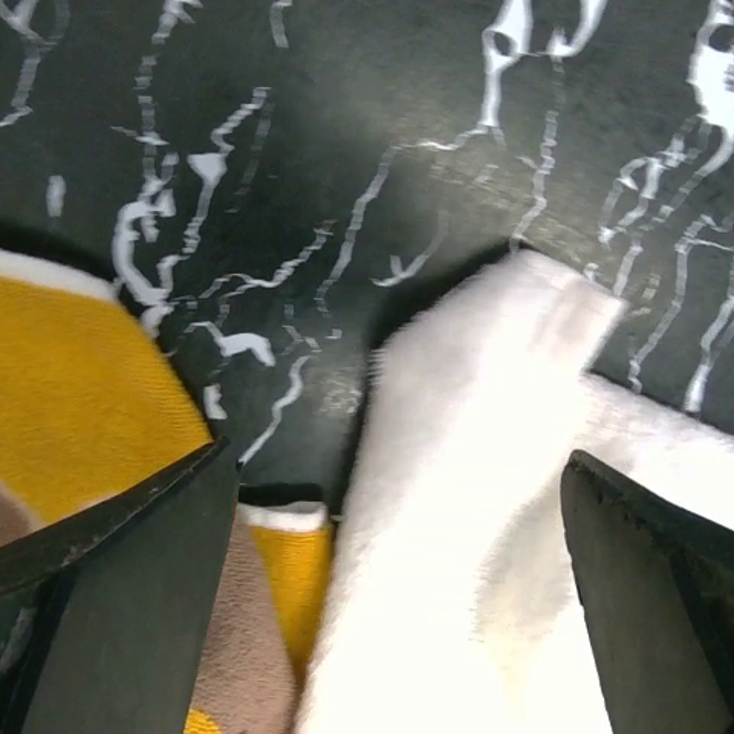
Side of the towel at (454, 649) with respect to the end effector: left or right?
Right, I think.
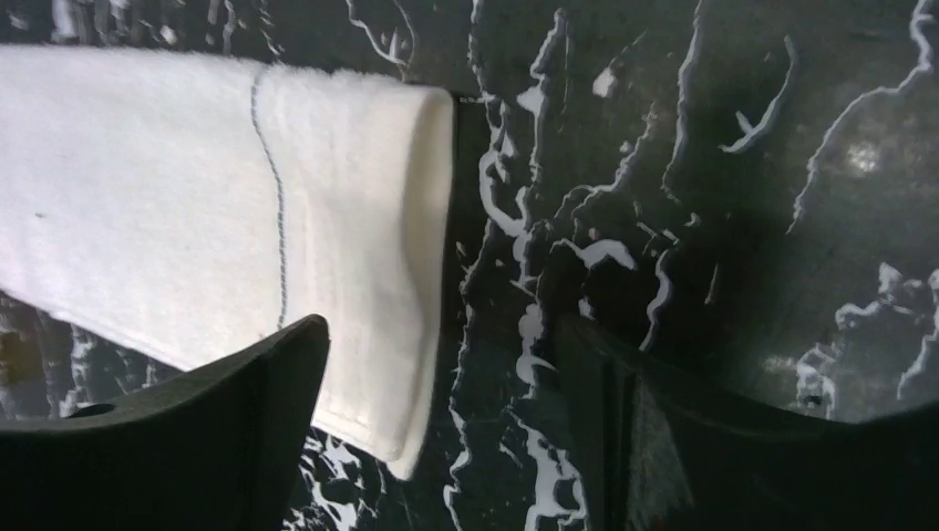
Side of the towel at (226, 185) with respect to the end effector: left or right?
Left, I think.
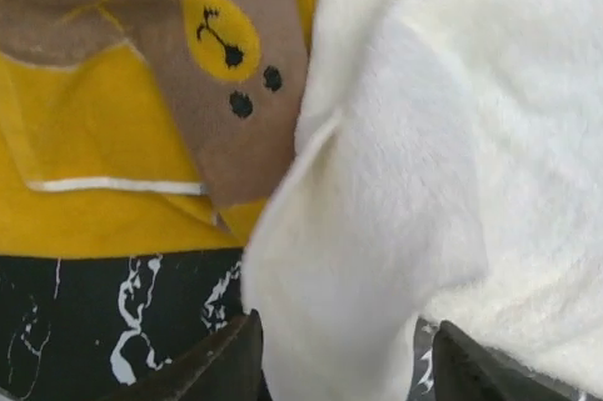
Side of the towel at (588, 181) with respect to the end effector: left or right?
Right, I think.
